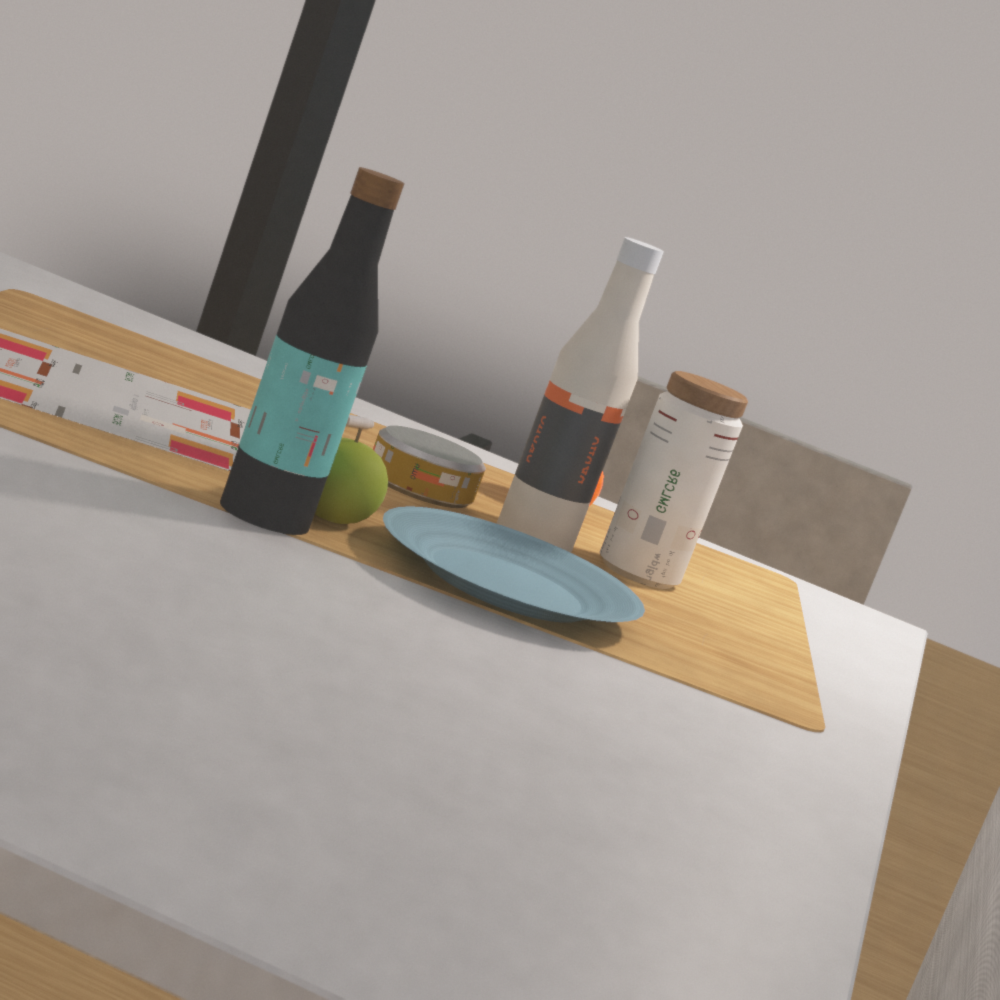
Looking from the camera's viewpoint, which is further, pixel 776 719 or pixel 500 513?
pixel 500 513

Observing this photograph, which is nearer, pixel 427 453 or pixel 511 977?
pixel 511 977

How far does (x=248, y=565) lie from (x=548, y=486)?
34.2 cm

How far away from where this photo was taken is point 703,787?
3.754 feet

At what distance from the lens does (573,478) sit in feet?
4.999

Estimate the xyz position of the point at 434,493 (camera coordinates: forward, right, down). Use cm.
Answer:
(154.0, -4.8, -0.5)

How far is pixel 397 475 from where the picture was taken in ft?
5.054

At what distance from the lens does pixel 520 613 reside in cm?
134.0

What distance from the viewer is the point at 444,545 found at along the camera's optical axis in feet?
4.658

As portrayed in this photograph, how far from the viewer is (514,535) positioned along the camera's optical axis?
1472 millimetres

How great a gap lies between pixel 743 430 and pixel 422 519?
11.254 ft

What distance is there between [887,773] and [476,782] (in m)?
0.371

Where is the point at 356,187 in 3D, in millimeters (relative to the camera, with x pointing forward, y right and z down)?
(1294, -89, -193)

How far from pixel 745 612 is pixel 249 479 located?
43.5 centimetres

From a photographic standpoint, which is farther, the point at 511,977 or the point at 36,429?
the point at 36,429

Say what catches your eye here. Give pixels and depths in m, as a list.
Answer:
- jar [673,480]: 1.516 m
- bottle [582,408]: 1.511 m

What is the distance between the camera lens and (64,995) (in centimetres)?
240.3

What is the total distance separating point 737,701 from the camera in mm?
1327
